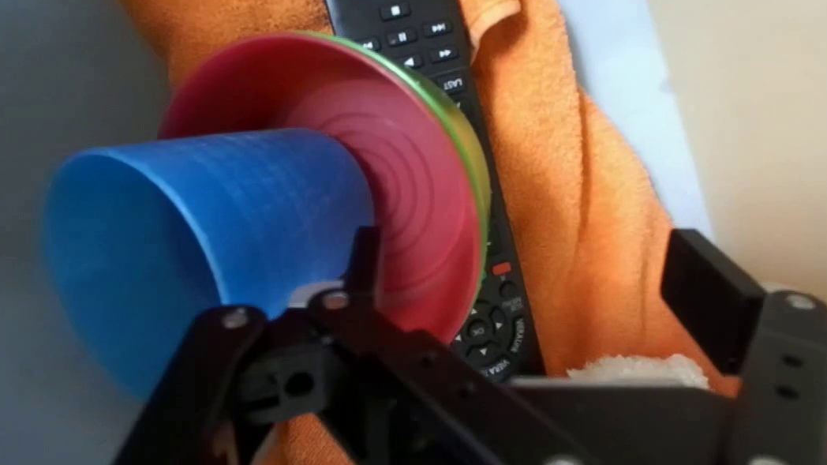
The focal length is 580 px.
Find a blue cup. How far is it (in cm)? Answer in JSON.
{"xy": [204, 221], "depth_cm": 13.2}
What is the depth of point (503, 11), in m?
0.228
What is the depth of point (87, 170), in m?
0.153
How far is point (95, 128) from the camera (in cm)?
24.9
